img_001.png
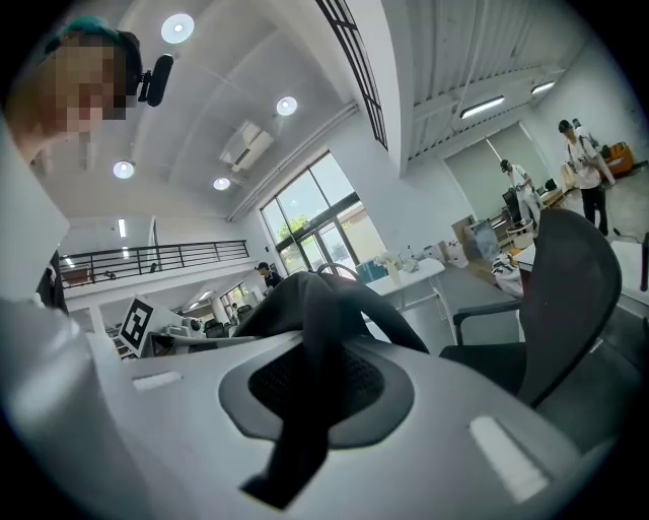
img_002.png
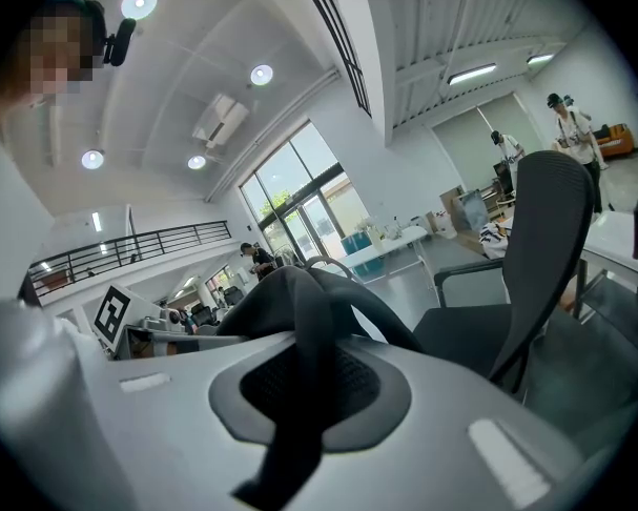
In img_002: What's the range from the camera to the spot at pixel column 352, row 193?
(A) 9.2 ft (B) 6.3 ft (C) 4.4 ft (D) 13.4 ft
(D) 13.4 ft
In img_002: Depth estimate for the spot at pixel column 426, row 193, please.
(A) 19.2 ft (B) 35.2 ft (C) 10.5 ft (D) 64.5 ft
(C) 10.5 ft
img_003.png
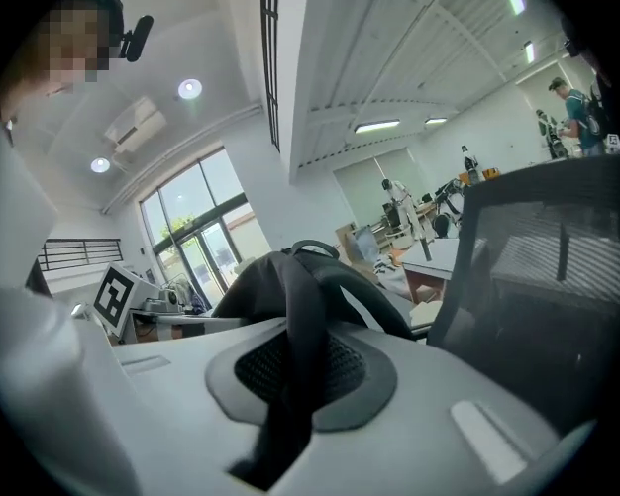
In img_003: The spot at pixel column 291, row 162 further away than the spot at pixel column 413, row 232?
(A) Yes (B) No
(B) No
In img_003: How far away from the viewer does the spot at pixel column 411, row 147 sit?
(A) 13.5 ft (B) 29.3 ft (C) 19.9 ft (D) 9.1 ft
(A) 13.5 ft
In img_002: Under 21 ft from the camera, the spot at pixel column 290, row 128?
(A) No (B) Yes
(B) Yes
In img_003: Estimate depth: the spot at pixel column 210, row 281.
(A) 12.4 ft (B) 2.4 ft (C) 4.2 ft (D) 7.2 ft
(A) 12.4 ft
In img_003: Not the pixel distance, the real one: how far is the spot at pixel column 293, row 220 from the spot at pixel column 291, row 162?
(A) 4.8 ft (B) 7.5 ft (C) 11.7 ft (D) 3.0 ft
(A) 4.8 ft
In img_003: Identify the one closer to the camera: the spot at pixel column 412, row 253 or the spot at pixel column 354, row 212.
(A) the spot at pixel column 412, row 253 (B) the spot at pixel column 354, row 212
(A) the spot at pixel column 412, row 253
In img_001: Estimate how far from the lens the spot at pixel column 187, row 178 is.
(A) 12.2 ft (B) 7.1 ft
(A) 12.2 ft
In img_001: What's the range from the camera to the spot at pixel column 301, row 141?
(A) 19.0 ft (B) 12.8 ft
(B) 12.8 ft
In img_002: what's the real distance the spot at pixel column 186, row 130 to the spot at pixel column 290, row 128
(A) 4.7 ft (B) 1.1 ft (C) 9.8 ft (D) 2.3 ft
(C) 9.8 ft
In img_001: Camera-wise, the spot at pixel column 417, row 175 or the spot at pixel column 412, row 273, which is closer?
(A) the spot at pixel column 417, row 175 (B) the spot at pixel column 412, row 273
(B) the spot at pixel column 412, row 273
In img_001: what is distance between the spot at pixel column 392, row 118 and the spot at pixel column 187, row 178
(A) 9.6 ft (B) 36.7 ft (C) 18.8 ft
(C) 18.8 ft
